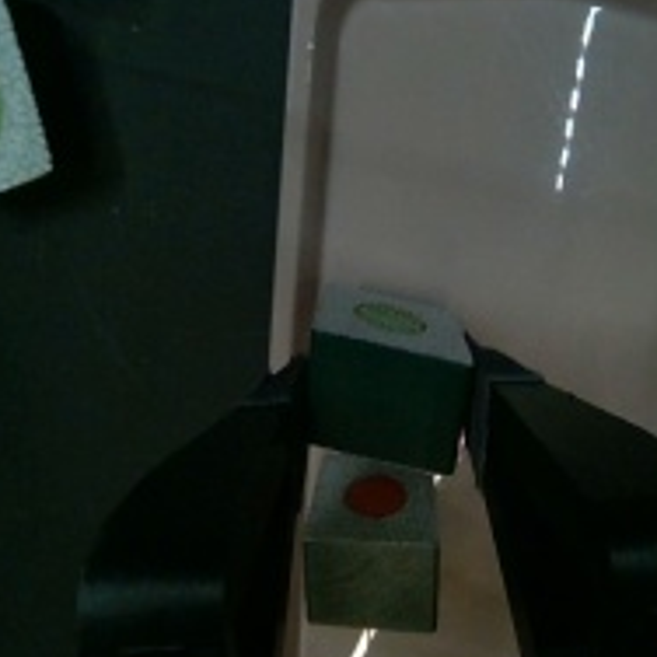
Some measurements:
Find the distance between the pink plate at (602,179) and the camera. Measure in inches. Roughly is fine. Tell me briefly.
Approximately 6 inches.

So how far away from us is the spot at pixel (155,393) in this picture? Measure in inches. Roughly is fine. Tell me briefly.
8 inches.

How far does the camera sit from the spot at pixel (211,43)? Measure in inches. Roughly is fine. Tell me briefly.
That's 6 inches.

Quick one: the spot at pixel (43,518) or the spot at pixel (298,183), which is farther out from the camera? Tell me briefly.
The spot at pixel (43,518) is further.

